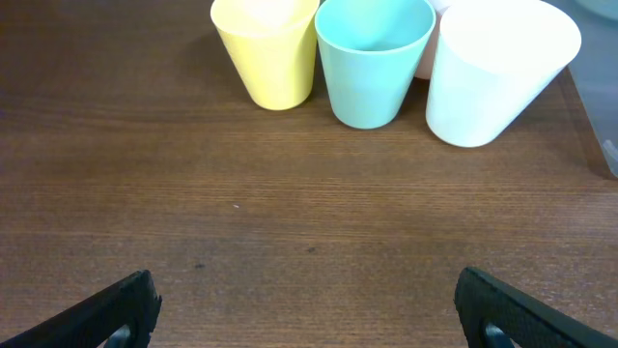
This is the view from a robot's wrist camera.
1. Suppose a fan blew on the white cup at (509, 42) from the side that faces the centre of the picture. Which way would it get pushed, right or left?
right
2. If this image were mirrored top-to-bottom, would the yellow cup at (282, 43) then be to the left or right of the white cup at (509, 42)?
left
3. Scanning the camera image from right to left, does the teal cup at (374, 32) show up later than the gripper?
no
